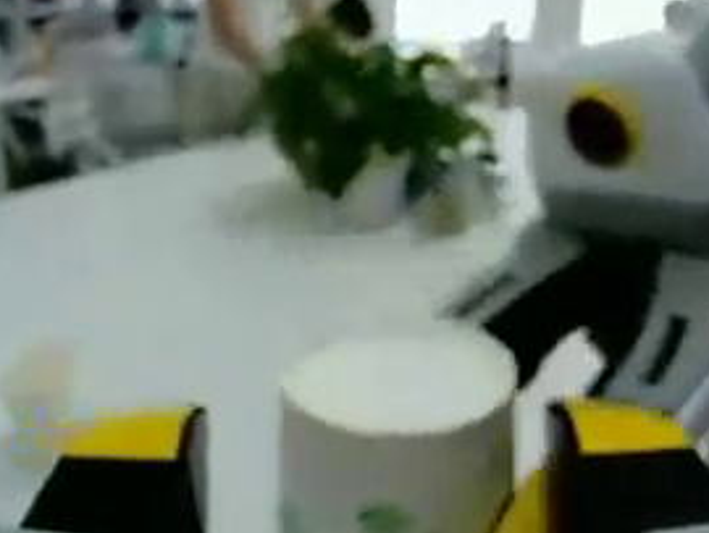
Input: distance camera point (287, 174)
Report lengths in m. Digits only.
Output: 1.158
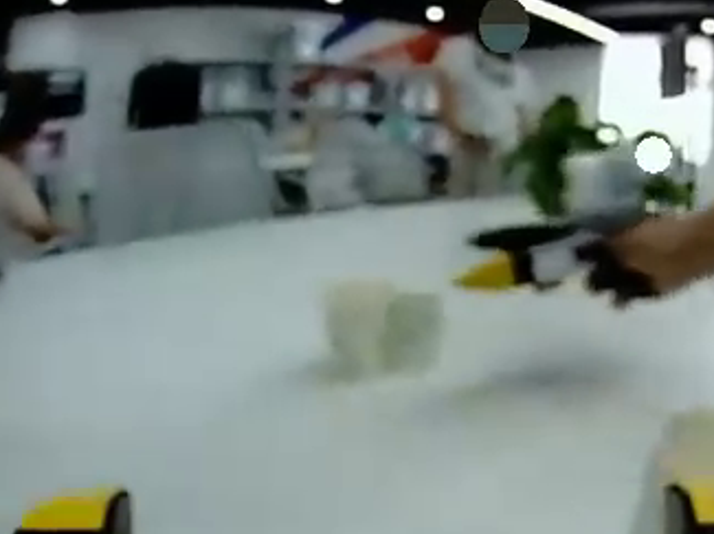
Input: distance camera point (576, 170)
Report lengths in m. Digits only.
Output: 0.380
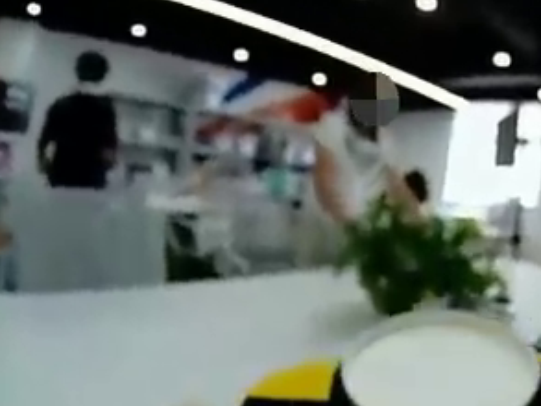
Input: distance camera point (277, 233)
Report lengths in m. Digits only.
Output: 3.050
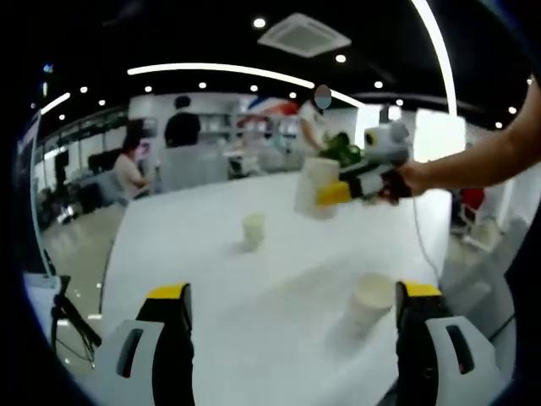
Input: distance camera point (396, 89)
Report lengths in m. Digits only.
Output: 3.357
